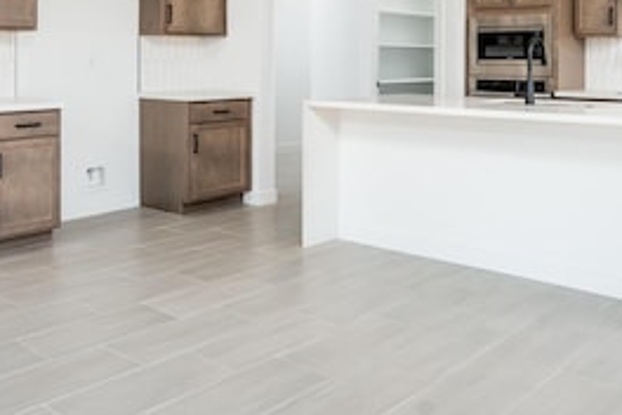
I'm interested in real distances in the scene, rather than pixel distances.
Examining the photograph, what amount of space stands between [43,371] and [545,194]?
2.51 m

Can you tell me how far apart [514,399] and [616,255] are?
136 cm

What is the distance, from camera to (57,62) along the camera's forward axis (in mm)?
5369

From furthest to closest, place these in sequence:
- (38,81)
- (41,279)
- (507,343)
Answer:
(38,81), (41,279), (507,343)

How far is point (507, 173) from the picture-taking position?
4.04 metres

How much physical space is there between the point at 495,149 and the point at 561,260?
0.66 meters

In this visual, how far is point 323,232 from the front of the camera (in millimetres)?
4822

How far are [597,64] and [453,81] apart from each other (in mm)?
1232

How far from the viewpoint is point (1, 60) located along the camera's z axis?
16.5ft

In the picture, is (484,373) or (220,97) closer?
(484,373)

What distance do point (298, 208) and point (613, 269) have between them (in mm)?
2777

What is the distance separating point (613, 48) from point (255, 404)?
5.01 m

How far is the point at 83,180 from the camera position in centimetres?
566

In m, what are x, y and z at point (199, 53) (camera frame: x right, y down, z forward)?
(-0.95, -1.32, 6.34)

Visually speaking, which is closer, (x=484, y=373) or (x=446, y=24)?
(x=484, y=373)

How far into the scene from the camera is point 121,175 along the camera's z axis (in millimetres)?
5929

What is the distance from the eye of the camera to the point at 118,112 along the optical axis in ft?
19.1

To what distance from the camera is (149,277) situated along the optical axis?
4148mm

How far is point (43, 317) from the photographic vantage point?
352 centimetres

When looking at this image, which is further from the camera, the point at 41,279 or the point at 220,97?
the point at 220,97

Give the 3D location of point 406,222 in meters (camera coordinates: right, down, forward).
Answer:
(0.57, 0.08, 4.55)

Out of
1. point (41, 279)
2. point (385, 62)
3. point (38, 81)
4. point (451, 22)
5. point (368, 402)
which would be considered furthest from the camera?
point (385, 62)

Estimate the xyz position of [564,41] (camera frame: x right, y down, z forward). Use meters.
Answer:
(2.10, -1.38, 6.13)
